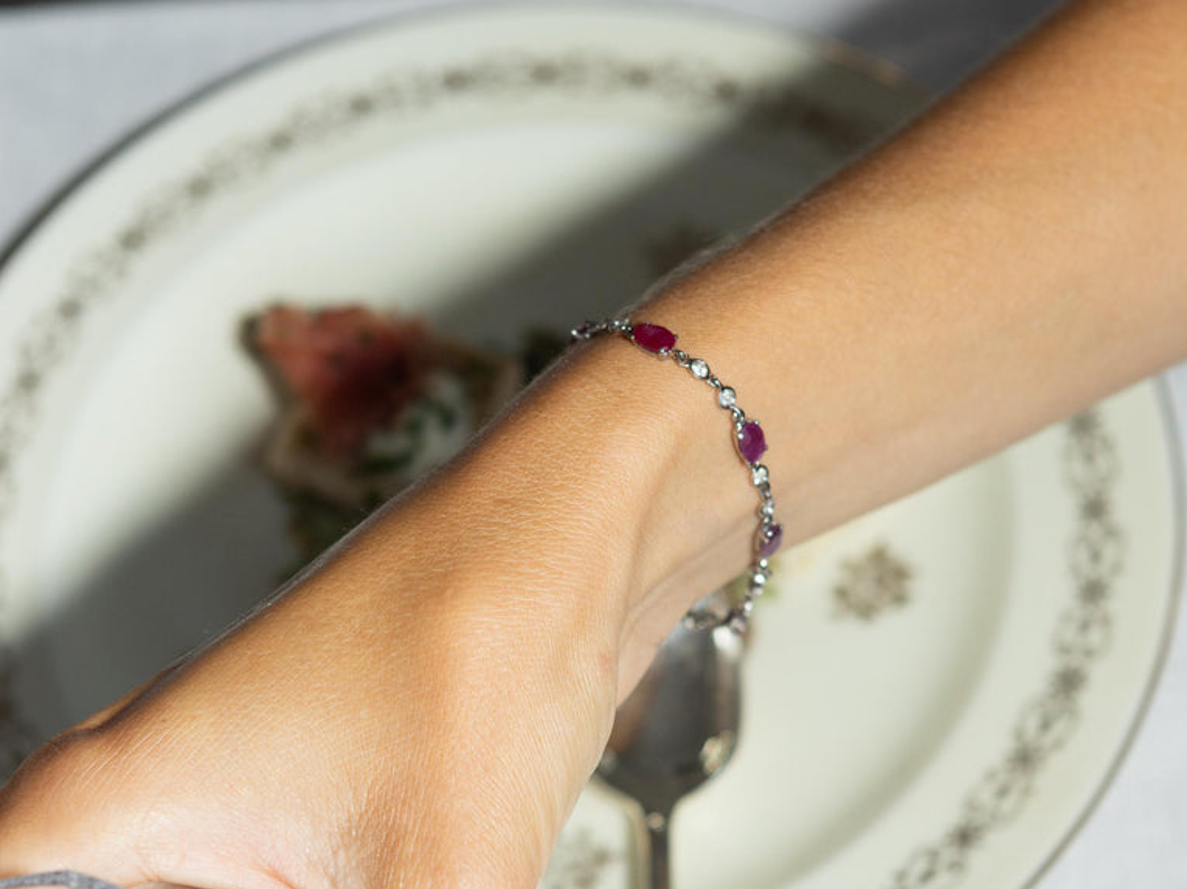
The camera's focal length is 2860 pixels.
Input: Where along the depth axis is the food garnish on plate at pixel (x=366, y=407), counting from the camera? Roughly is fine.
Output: Roughly 51 cm.
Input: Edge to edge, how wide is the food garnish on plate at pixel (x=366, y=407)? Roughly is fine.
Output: Roughly 5 cm.
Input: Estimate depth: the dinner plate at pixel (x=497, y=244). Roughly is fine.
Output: Roughly 53 cm.
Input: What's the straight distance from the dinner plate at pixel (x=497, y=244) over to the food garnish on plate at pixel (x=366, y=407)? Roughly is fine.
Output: Roughly 5 cm.
